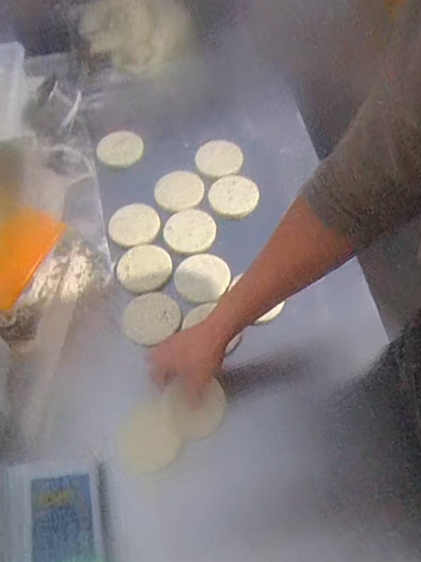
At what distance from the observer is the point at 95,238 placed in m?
0.90

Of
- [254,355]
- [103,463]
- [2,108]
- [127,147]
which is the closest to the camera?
[103,463]

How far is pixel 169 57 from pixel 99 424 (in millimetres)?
829

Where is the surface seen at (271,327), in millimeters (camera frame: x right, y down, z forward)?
(109, 83, 795)

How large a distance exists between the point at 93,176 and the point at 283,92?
481mm

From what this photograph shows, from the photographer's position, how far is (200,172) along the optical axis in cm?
92.1

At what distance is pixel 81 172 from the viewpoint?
0.94m

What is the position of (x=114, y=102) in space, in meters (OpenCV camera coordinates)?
(-0.237, -0.443, 1.153)

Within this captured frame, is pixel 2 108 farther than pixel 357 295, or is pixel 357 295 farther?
pixel 2 108

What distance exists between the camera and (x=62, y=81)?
98.1 centimetres

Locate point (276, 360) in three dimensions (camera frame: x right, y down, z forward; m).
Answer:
(0.121, 0.145, 0.813)

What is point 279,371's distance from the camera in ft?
2.68

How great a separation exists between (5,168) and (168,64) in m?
0.47

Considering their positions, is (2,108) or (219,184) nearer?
(219,184)

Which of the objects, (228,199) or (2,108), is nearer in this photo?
(228,199)

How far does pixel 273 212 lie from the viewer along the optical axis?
34.92 inches

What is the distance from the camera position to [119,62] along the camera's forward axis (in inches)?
43.12

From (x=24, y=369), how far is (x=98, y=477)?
8.65 inches

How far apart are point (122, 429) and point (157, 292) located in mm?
239

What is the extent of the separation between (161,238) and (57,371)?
0.30 meters

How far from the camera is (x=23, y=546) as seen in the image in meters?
0.54

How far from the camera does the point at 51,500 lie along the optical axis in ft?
1.87

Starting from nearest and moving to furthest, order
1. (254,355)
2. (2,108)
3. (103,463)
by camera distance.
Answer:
1. (103,463)
2. (254,355)
3. (2,108)
